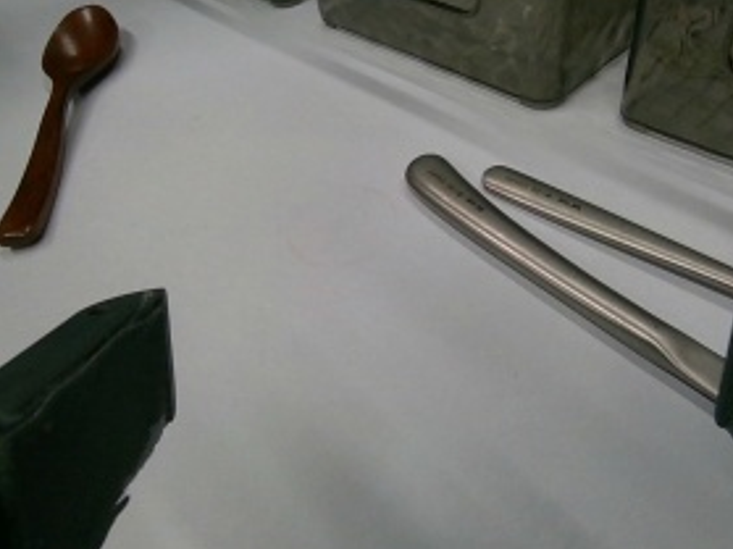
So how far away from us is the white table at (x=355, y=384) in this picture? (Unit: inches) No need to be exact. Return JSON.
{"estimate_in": 6}
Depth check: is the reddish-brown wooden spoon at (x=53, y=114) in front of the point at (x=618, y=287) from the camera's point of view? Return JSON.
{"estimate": false}
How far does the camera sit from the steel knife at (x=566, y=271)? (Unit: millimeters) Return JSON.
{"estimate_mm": 167}
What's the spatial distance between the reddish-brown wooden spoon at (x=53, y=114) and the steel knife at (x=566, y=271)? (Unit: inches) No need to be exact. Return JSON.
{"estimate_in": 9}
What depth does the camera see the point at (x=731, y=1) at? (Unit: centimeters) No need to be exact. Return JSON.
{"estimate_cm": 16}
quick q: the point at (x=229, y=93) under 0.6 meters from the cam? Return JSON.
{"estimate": true}
